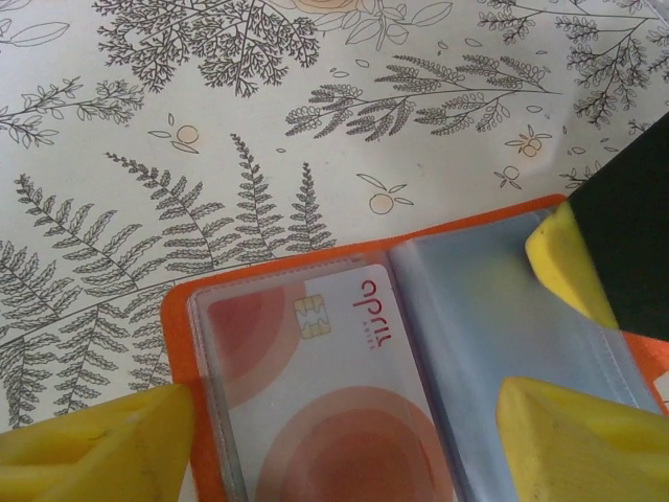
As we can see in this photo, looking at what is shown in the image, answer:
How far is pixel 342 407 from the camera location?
116 mm

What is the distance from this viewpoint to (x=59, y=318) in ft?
0.417

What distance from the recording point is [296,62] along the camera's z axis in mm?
156

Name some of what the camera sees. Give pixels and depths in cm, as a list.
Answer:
- card holder [470, 314]: 12.8 cm
- pink card [314, 387]: 11.6 cm

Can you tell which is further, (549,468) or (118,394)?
(118,394)

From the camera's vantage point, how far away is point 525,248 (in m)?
0.134

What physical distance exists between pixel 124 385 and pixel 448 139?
0.140 metres

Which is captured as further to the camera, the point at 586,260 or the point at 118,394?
the point at 118,394

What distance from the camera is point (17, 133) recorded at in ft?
0.458

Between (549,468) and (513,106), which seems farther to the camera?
(513,106)

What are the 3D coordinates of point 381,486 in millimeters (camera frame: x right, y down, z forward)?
(12, 65, 111)

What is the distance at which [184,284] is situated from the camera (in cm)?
13.3

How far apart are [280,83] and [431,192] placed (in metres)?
0.070

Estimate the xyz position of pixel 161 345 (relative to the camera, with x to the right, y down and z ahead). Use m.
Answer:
(-0.056, 0.030, 0.128)

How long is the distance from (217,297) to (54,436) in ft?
0.189

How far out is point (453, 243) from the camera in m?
0.134

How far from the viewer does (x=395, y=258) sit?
5.32 inches
